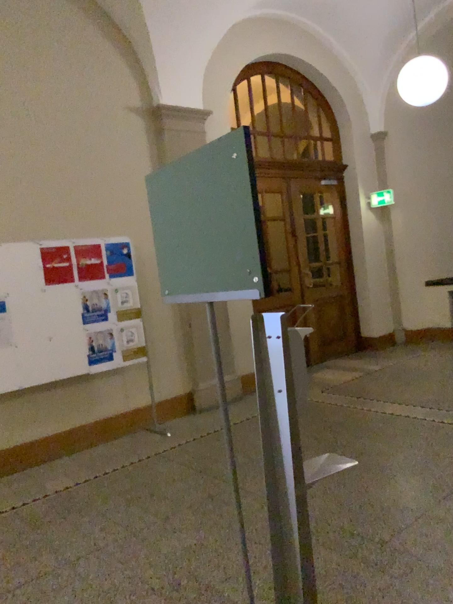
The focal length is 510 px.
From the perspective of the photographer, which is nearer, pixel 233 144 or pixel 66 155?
pixel 233 144

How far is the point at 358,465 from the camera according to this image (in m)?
3.55

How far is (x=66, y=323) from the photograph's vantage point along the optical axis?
4445 millimetres

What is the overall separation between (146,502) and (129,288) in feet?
7.05

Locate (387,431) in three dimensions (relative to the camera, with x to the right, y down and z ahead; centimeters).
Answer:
(132, 111, 412)

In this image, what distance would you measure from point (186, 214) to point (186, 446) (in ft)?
11.0

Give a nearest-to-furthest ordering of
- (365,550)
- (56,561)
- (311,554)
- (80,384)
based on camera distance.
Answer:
(311,554) < (365,550) < (56,561) < (80,384)

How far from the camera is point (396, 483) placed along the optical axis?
3.21m

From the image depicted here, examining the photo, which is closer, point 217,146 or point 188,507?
point 217,146

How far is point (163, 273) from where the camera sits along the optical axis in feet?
5.13

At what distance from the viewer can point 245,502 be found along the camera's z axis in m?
3.08

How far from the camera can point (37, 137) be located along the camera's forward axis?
4.66 metres

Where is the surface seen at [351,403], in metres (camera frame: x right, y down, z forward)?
(1.23, 1.06, 4.94)

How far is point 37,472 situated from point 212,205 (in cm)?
368

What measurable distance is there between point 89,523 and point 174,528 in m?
0.59

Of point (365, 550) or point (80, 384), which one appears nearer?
point (365, 550)

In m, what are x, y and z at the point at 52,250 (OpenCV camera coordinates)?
(-1.51, -0.39, 4.39)

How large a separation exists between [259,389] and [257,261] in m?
0.57

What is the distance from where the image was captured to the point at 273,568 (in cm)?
227

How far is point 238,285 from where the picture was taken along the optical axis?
125cm

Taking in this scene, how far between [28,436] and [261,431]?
3494 mm

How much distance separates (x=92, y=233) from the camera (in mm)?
4895

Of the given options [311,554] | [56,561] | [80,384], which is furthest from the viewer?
[80,384]
